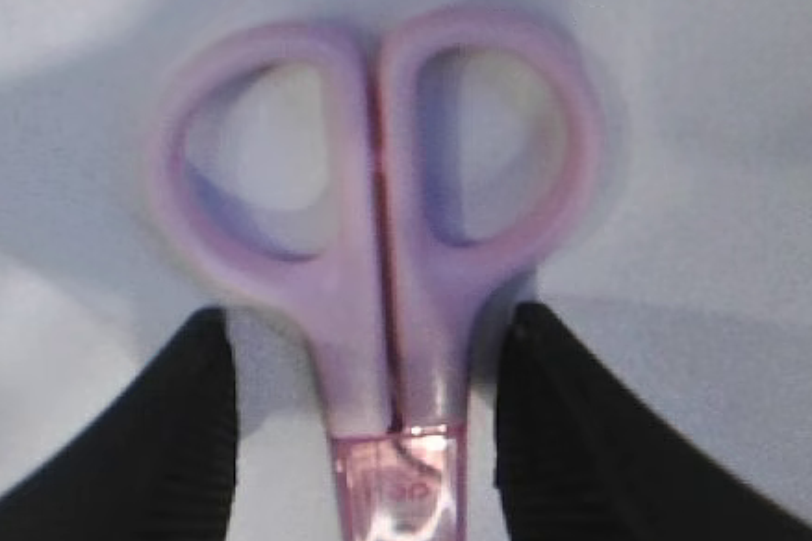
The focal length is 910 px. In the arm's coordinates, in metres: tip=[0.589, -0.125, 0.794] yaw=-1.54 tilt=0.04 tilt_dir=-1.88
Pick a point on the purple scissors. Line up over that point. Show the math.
Purple scissors: at (377, 197)
Where the gripper would land: (361, 331)
Gap right in the image ≈ 0.002 m
Gap up in the image ≈ 0.021 m
Image right, in the arm's axes = (cos(yaw), sin(yaw)) = (cos(-1.54), sin(-1.54)) = (0.031, -1.000)
Image up, in the arm's axes = (-sin(yaw), cos(yaw)) = (1.000, 0.031)
Move = gap right × image right + gap up × image up = 0.002 × (0.031, -1.000) + 0.021 × (1.000, 0.031) = (0.021, -0.001) m
Goal = tip + move = (0.589, -0.125) + (0.021, -0.001) = (0.610, -0.126) m
Distance to move = √(0.021² + (-0.001)²) = 0.021 m
Lined up already (within 0.02 m)? 0.021 ≥ 0.02, so no
